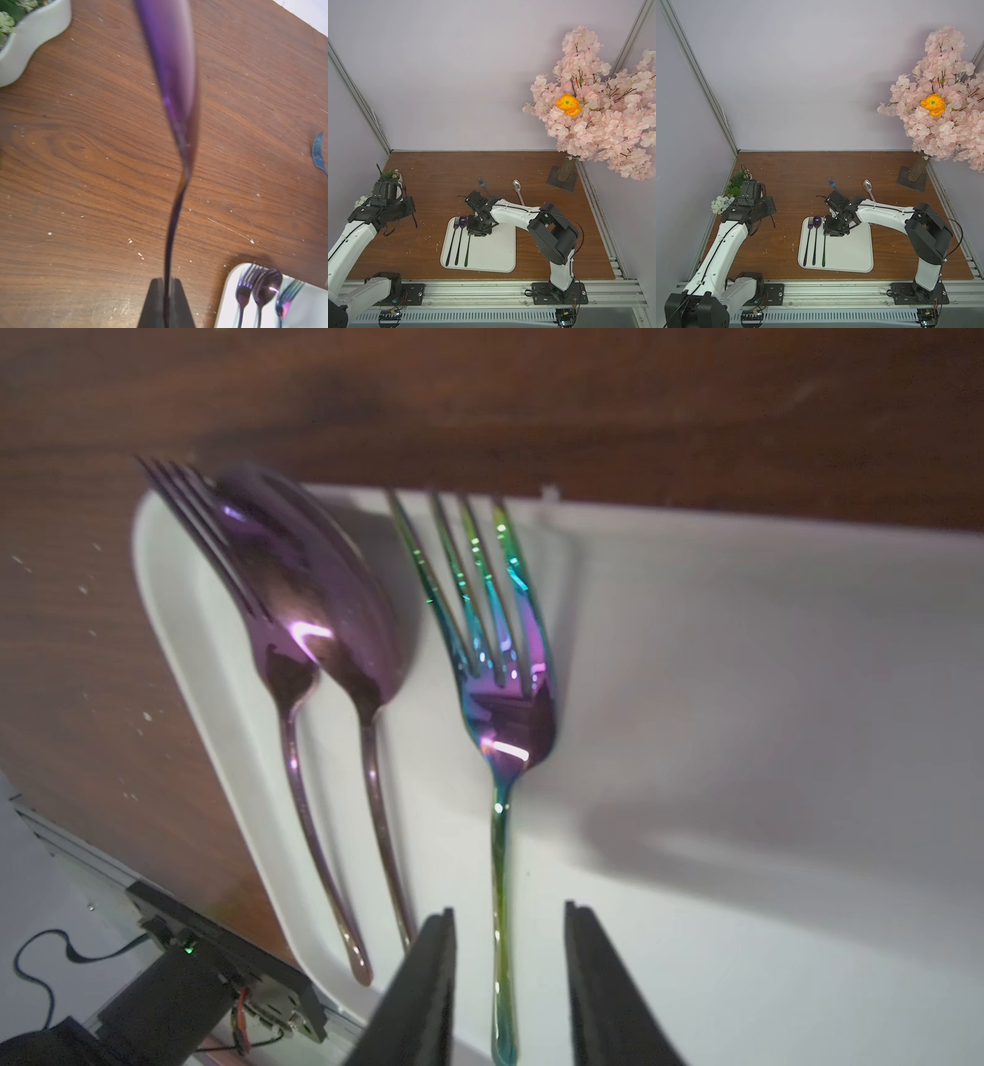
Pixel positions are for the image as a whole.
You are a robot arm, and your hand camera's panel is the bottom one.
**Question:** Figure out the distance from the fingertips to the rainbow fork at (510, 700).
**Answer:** Distance is 2.0 in.

